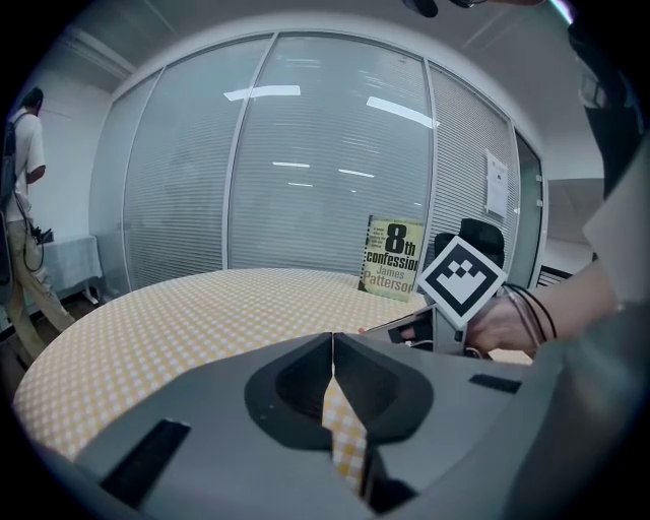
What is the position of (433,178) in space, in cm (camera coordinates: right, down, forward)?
(60.2, -46.2, 71.3)

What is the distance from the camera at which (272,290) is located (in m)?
0.429

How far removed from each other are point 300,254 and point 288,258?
0.205ft

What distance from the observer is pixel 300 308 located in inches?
14.09

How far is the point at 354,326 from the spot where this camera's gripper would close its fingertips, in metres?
0.220

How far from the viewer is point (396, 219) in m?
0.435

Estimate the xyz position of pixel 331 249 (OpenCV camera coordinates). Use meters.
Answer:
(0.020, -0.049, 0.780)

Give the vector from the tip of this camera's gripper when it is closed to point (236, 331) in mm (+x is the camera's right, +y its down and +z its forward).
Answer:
(-175, 80, 130)

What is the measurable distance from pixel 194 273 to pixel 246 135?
83.8 cm

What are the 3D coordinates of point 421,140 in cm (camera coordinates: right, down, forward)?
(54.7, -68.7, 67.2)

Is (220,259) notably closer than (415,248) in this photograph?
No

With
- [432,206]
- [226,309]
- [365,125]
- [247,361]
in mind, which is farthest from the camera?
[432,206]

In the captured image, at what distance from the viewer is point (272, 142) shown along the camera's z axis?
2.112ft

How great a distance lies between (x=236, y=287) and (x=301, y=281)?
214mm

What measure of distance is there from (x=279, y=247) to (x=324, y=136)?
615 mm

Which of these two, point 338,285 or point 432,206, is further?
point 432,206

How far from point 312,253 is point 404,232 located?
1.545 ft

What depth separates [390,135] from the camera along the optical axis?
663 millimetres

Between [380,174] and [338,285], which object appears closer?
[338,285]

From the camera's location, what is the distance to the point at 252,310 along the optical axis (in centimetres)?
31.7

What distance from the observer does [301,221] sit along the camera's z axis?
74.2 cm

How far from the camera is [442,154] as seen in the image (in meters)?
0.690

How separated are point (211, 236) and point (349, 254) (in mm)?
759

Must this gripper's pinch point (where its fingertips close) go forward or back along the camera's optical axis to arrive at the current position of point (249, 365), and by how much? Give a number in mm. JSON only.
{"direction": "back", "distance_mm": 46}

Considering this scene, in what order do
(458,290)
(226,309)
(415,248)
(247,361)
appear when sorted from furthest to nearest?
(415,248), (226,309), (458,290), (247,361)

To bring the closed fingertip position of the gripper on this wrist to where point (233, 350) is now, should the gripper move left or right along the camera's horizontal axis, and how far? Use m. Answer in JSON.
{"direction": "left", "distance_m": 0.157}

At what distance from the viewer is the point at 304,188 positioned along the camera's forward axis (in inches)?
27.85
